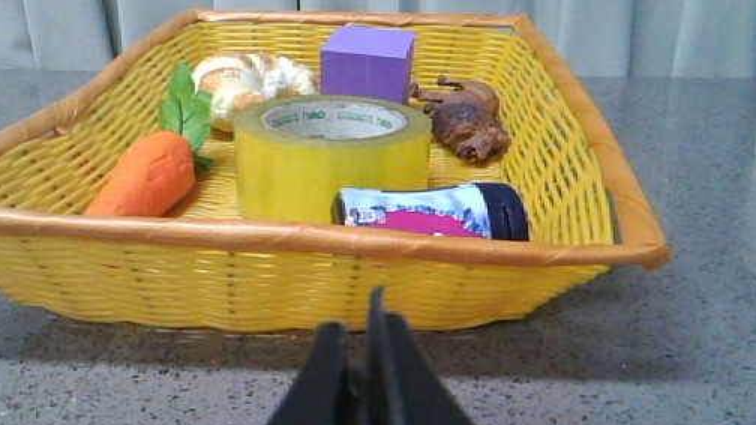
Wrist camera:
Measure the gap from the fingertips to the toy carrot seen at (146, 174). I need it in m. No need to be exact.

0.29 m

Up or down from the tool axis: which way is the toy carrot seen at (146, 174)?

down

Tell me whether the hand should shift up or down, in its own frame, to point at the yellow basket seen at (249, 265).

down

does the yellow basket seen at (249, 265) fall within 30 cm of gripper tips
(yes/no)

yes

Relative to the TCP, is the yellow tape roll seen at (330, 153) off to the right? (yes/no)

no

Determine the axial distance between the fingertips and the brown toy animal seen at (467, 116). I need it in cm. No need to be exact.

36 cm

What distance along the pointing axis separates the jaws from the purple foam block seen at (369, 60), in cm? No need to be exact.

40 cm

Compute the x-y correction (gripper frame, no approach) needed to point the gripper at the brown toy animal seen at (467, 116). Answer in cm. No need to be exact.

right: 7 cm and down: 6 cm

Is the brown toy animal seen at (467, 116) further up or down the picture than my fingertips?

up

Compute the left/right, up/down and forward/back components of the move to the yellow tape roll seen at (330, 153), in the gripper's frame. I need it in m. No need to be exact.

left: 0.01 m, down: 0.05 m and forward: 0.24 m

